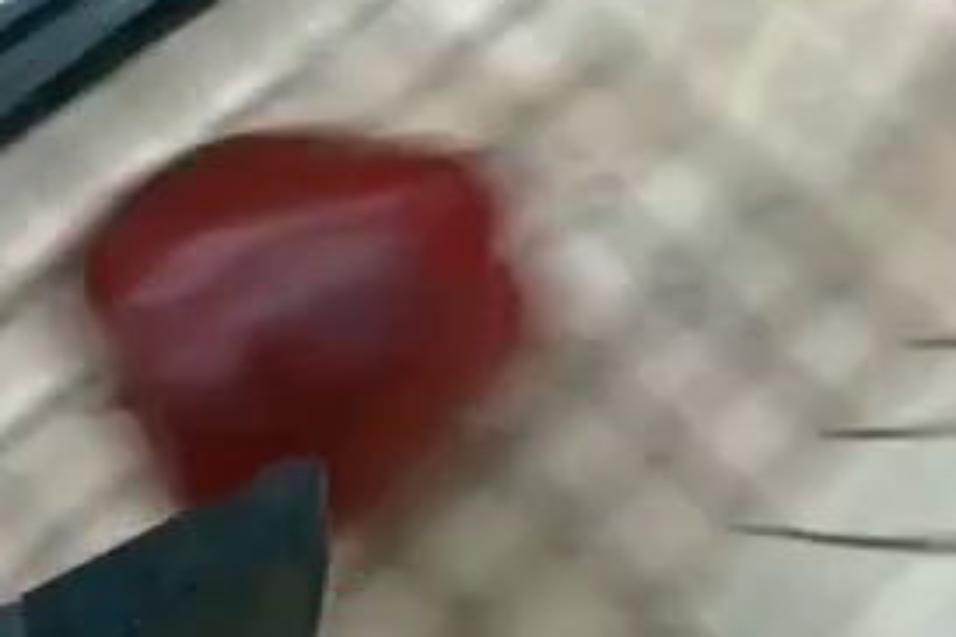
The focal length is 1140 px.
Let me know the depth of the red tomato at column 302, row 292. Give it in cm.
19.0

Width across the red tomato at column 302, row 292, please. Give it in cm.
7.1

